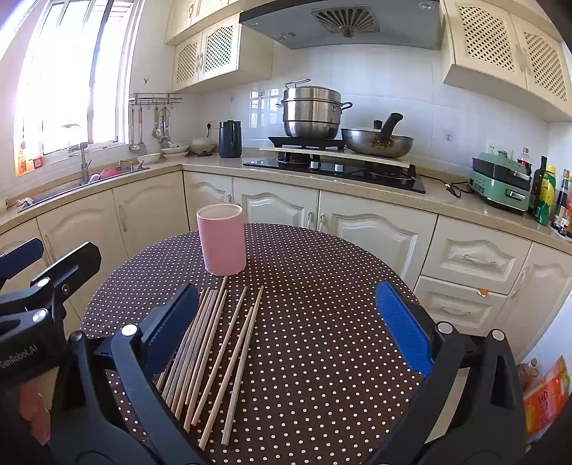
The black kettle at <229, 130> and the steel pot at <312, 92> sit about fifty-nine centimetres from each other.
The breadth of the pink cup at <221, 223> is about eight centimetres.
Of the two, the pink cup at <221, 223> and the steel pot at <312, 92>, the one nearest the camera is the pink cup.
